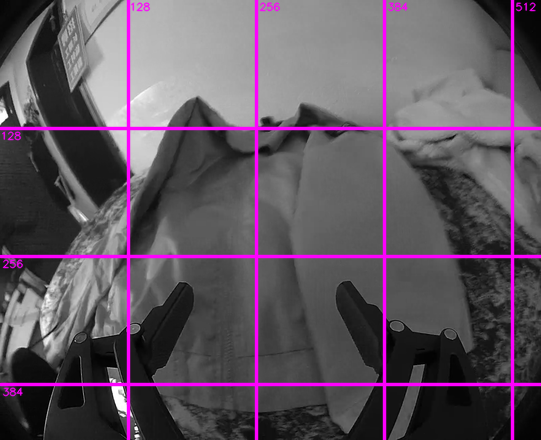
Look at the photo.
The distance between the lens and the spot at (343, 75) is forty-four centimetres.
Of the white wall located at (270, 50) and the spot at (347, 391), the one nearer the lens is the spot at (347, 391).
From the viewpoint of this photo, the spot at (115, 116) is sixty-eight centimetres away.
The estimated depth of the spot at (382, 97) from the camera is forty-five centimetres.
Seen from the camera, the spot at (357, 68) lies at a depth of forty-one centimetres.
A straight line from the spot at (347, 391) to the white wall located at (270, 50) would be seventy-one centimetres long.
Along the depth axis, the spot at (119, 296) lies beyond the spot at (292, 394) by fourteen centimetres.
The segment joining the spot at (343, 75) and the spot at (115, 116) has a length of ninety-seven centimetres.
